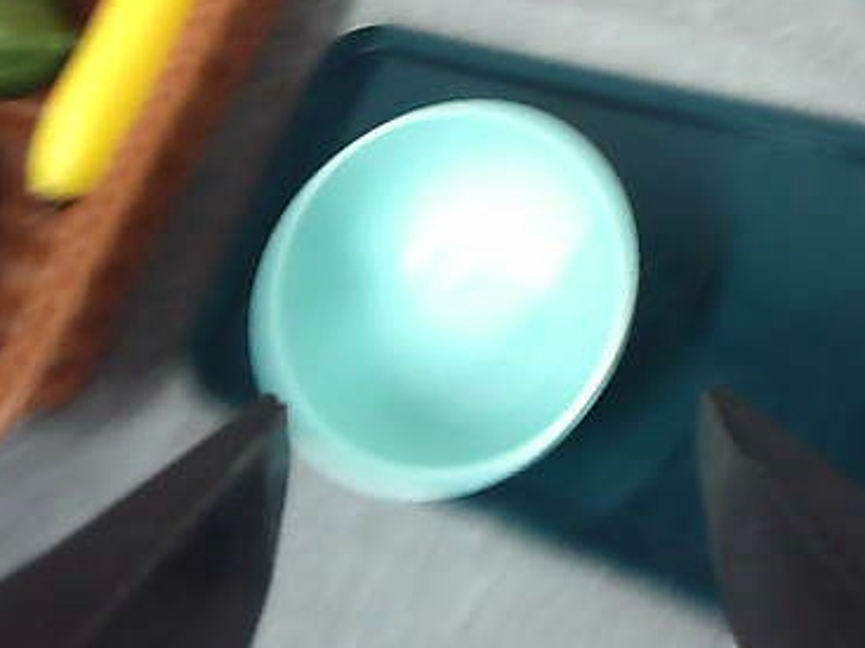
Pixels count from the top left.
<question>What's the horizontal offset of the dark tray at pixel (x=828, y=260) from the tool tip in this view (centimeters)?</question>
<answer>Right by 11.1 cm</answer>
<question>What's the fingertip-to-target distance if the target is the teal bowl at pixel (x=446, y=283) (centimeters)?</question>
<answer>26.3 cm</answer>
<question>In gripper-forward terms, how far away is the dark tray from the tips (centimeters)?</question>
<answer>21.0 cm</answer>
